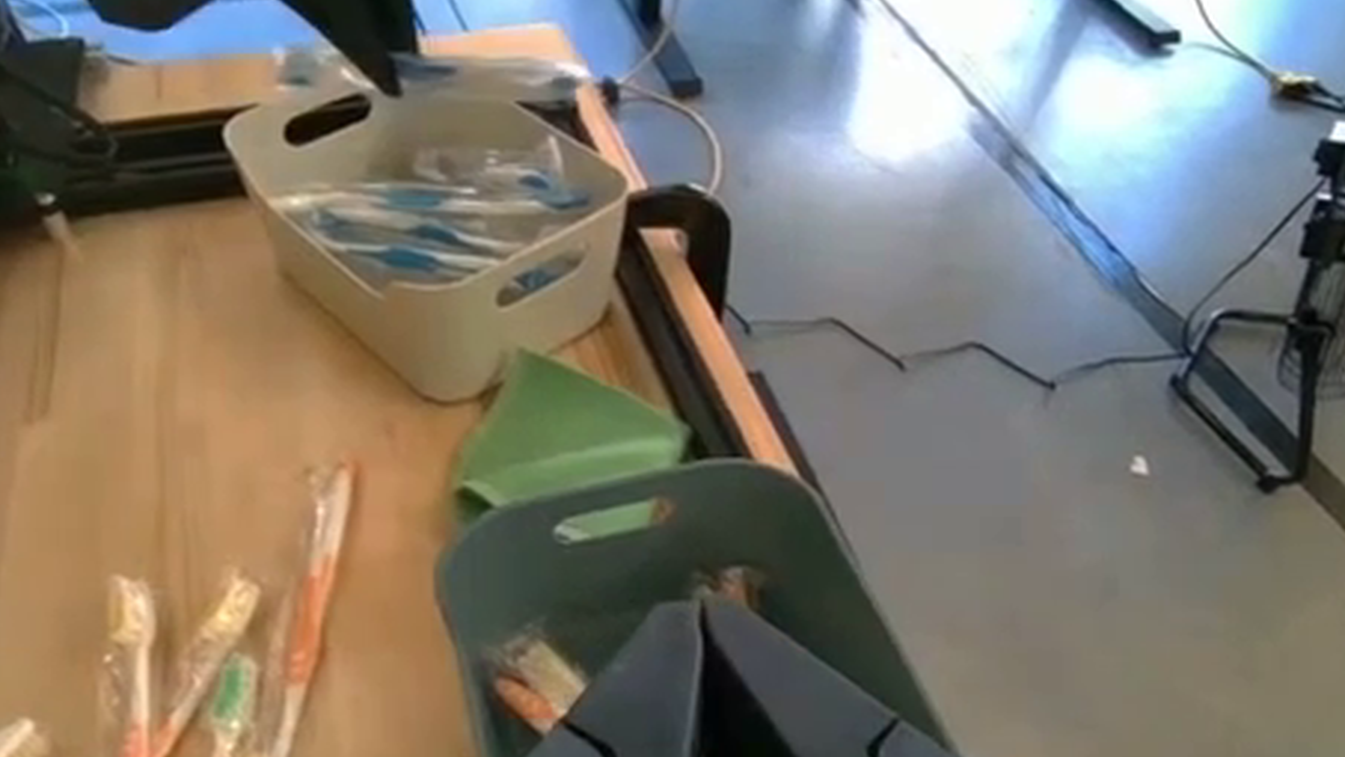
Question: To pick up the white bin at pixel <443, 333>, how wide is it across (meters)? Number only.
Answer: 0.153

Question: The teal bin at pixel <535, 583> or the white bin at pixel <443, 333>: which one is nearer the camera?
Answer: teal bin

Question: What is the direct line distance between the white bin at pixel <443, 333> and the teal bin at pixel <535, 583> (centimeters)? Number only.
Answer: 14.3

